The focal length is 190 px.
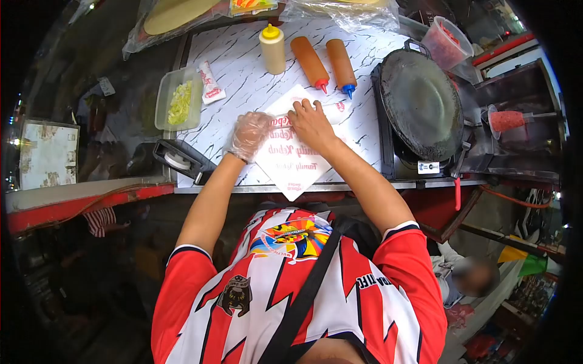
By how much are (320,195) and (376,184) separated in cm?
66.5

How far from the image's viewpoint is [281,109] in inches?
19.89

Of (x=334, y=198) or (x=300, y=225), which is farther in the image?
(x=334, y=198)

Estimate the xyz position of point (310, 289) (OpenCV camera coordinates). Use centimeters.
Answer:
(3.0, 14.9, 23.3)

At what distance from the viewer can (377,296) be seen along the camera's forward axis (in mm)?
195

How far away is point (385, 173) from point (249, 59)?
559mm

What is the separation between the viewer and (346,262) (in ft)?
0.914

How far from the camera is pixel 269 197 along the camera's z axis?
3.623 feet

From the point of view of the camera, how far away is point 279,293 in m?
0.216

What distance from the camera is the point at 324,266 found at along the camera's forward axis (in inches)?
11.38

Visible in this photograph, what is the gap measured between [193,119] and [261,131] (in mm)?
258

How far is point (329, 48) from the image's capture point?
1.490ft

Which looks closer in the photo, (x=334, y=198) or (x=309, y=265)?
(x=309, y=265)

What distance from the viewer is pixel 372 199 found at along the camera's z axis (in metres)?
0.347

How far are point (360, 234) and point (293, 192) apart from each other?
0.219 metres

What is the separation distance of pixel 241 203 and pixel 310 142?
1220 mm

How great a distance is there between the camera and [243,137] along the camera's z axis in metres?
0.431

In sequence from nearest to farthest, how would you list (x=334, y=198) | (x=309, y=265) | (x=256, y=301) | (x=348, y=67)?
(x=256, y=301) < (x=309, y=265) < (x=348, y=67) < (x=334, y=198)

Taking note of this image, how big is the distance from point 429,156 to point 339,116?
28.4cm

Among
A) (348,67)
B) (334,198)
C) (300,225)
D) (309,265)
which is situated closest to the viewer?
(309,265)

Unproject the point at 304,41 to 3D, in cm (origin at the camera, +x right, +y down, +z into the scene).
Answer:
(4.5, -43.2, 44.0)

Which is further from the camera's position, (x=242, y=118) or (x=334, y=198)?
(x=334, y=198)

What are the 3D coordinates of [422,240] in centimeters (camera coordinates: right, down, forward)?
(25.3, 10.6, 27.8)
